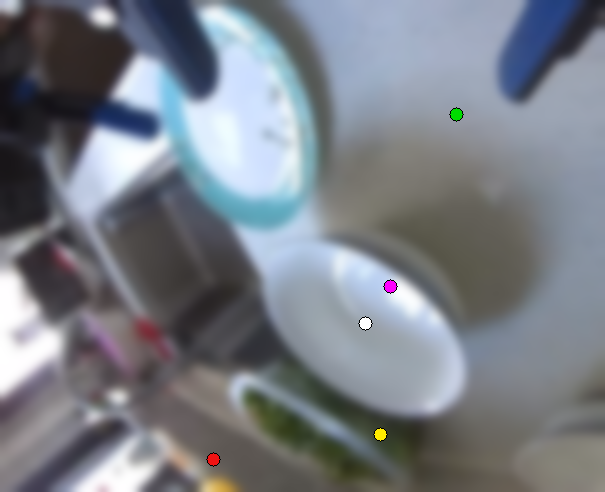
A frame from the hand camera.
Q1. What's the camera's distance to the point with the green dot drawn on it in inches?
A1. The camera is 7.0 inches from the point with the green dot drawn on it.

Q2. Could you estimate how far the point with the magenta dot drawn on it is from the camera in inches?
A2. That's 10.8 inches.

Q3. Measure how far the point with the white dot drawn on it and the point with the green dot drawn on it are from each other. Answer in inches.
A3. It's about 7.6 inches.

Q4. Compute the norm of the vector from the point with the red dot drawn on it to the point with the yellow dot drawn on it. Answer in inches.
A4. That's roughly 18.7 inches.

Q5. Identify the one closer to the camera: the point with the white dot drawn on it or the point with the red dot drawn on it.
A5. The point with the white dot drawn on it, by the look of it.

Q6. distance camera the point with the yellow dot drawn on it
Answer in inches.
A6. 13.1 inches or so.

